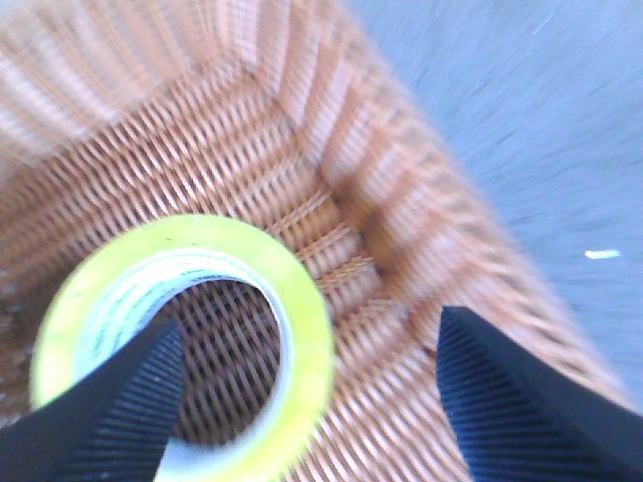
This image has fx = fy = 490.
- How far from the point at 268,86 is the point at 270,353? Give it in cm.
- 14.1 centimetres
- How far is it from the point at 505,185 over to the point at 54,144? Give it in cm.
- 24.6 centimetres
- Which is closer to where the photo was taken from, the point at 459,239 or the point at 516,237?
- the point at 459,239
- Estimate depth: the point at 270,353. Give it in cm.
- 24.1 centimetres
- For this image, determine the depth of the point at 250,455. Give it in cm.
- 18.3 centimetres
- Along the viewing direction, how far away is the point at 54,144? Give it in cm.
- 27.1 centimetres
- I need to know if the point at 268,86 is closer than 10 centimetres to the camera. Write 1 for yes and 0 for no.
- 0
- Guess how far the point at 505,185 is from the lens. Give it in cm.
- 26.6 centimetres
